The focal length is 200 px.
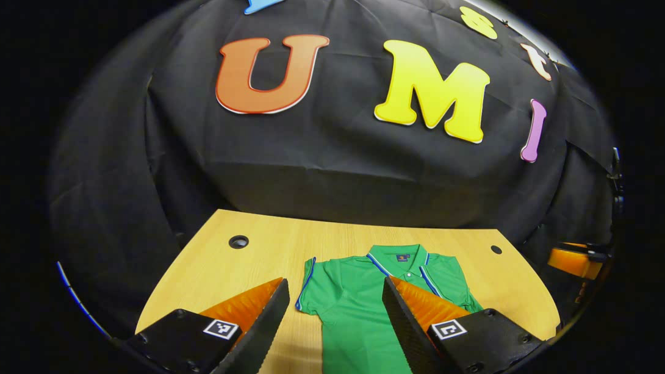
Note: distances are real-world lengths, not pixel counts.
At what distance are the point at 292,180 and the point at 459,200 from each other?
0.533m

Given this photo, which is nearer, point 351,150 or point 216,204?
point 351,150

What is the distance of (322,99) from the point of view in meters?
0.441

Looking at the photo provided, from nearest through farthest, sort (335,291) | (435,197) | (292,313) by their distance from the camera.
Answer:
(292,313) < (335,291) < (435,197)

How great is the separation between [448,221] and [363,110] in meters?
0.504

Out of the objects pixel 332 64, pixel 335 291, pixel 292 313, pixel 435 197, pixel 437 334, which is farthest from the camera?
pixel 435 197

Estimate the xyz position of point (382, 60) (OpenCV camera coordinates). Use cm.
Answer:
(12.2, -38.0, 39.3)

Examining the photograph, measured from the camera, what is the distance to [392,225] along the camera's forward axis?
0.591 metres

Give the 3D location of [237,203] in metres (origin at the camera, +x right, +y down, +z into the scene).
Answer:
(-0.298, 0.053, 0.555)

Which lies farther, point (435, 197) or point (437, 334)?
point (435, 197)

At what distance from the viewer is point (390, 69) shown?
40.4 centimetres

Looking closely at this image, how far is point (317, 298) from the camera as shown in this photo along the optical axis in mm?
312

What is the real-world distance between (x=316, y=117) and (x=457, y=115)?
0.390m

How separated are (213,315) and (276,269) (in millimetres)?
329

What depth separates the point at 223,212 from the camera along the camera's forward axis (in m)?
0.554

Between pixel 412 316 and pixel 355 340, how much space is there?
24.8 centimetres

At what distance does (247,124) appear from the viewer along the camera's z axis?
45.9cm

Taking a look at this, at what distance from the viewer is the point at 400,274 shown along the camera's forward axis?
1.268 ft

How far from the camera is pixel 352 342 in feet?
0.705

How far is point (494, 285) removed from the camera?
32.3 centimetres

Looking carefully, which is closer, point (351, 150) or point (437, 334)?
point (437, 334)

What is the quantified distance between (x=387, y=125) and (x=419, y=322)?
18.89 inches

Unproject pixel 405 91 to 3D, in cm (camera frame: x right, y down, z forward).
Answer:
(18.3, -28.4, 42.4)
